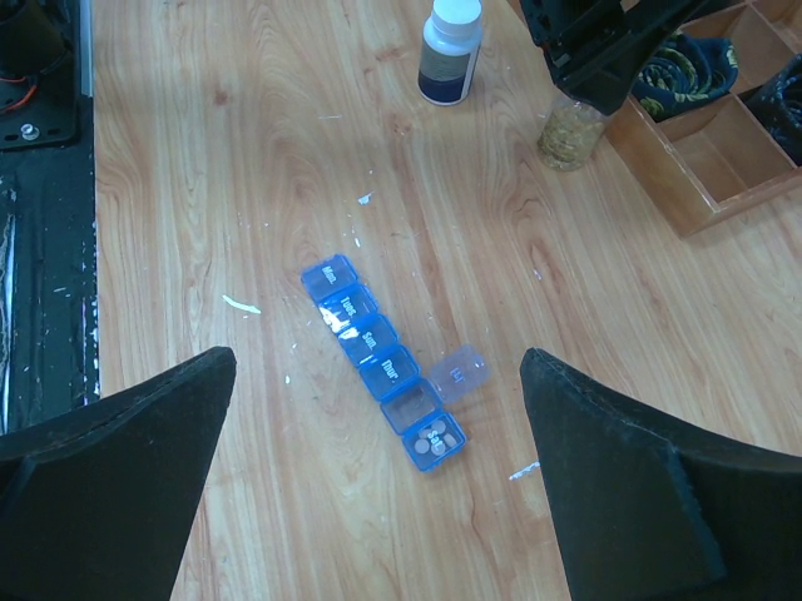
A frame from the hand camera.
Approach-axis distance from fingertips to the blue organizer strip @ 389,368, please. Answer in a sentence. In the gripper's forward direction, the gap from the tips to the blue organizer strip @ 389,368 measures 0.106 m.
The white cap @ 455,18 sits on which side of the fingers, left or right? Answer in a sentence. To bring the tool in line with the white cap @ 455,18, nudge it right.
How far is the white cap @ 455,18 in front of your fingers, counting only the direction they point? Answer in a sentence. Ignoring sideways offset, the white cap @ 455,18 is ahead of the fingertips along the tool axis by 0.336 m.
